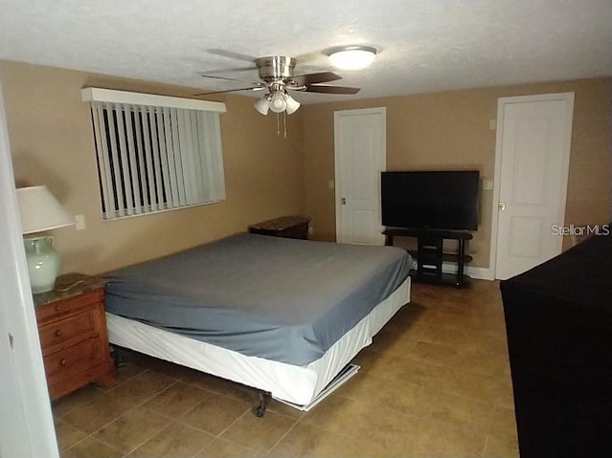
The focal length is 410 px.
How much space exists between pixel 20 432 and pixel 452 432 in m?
2.16

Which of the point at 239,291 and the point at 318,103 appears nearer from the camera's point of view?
the point at 239,291

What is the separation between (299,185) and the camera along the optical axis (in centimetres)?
599

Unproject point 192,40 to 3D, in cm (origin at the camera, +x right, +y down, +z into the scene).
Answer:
(-67, -111, 243)

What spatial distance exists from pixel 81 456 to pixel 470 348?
2.78 meters

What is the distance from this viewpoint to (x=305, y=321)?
92.6 inches

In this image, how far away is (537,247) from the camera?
15.5 feet

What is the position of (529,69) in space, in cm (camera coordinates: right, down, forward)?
(195, -140, 361)

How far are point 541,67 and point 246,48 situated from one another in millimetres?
2586

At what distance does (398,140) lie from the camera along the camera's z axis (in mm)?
5272

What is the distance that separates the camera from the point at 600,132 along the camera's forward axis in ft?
13.9

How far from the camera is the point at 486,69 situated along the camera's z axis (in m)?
3.55

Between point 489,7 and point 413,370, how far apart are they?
2352 mm

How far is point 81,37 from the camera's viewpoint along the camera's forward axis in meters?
2.33

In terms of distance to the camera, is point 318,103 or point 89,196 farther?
point 318,103

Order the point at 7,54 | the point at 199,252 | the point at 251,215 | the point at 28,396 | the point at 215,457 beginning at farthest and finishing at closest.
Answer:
1. the point at 251,215
2. the point at 199,252
3. the point at 7,54
4. the point at 215,457
5. the point at 28,396

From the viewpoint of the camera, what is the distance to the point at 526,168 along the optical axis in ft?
15.2

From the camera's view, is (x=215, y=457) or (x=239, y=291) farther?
(x=239, y=291)

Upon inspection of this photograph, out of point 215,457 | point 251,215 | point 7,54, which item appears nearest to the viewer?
point 215,457

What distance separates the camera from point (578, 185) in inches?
173

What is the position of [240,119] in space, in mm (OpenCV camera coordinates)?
(-762, -1287, 4821)

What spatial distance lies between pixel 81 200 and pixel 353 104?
355cm

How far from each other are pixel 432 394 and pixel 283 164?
3692mm
